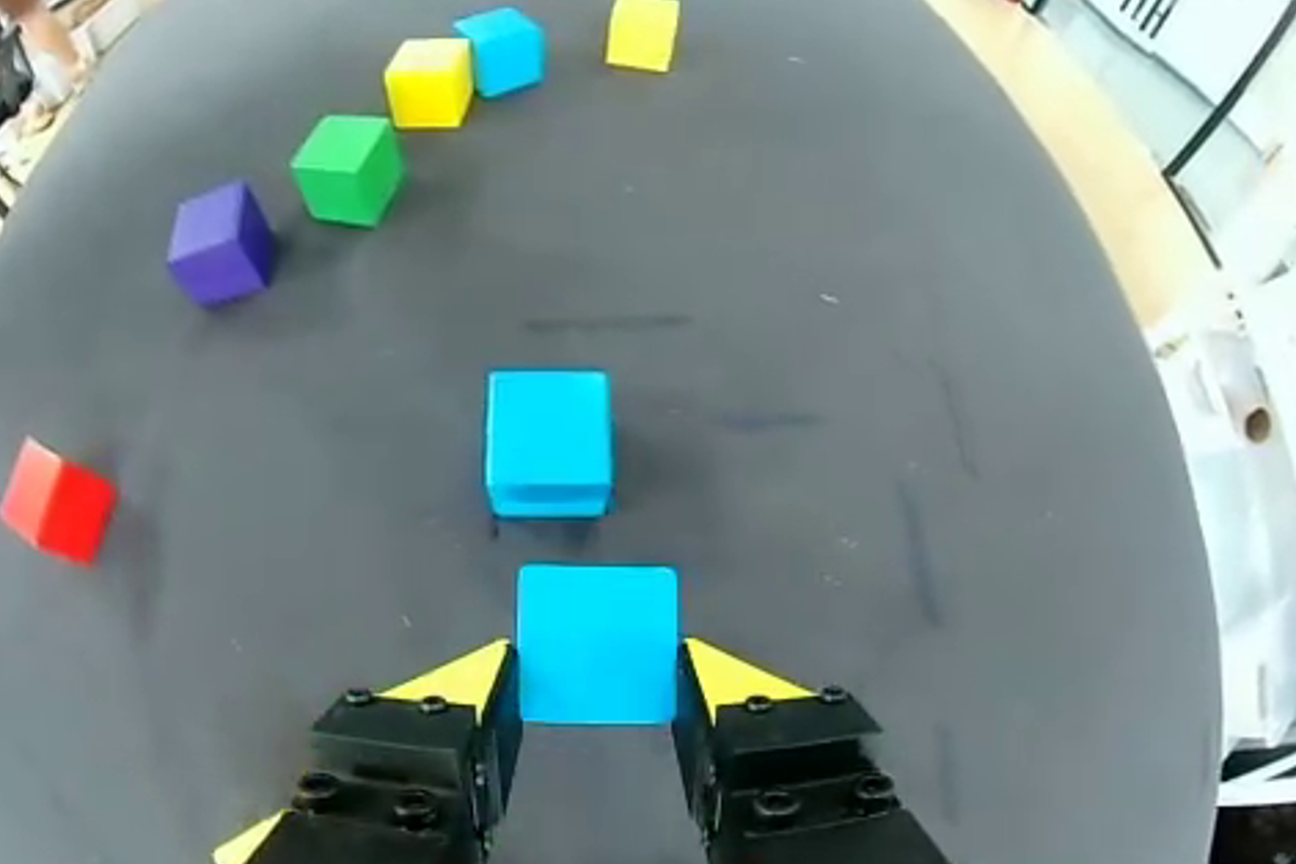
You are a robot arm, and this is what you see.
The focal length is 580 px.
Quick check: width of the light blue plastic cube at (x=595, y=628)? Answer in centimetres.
about 2.9 cm
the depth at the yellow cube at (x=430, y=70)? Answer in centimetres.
about 19.0 cm
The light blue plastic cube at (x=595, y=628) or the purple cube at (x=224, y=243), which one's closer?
the light blue plastic cube
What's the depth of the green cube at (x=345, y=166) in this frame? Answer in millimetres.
about 168 mm
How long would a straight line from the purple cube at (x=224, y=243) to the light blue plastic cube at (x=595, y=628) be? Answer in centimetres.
about 17.0 cm
